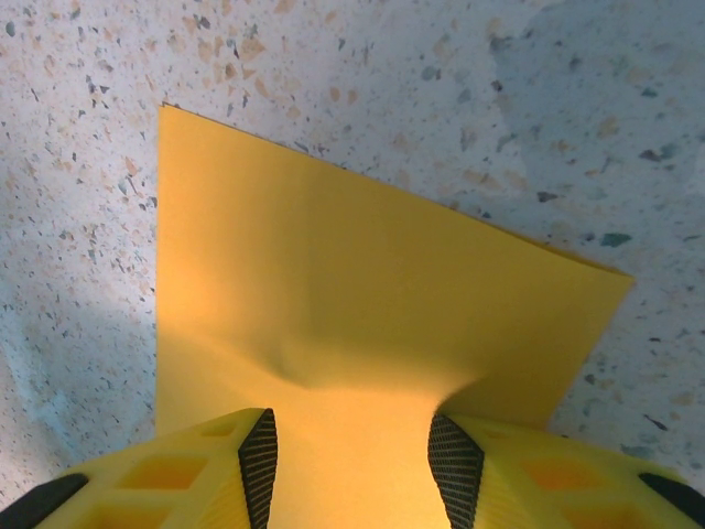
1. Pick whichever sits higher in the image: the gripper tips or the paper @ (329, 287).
the paper @ (329, 287)
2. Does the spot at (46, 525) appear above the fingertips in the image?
no
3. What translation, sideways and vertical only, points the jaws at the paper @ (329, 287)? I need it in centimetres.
left: 0.6 and up: 2.9
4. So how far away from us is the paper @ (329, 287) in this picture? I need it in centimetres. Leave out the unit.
8.9
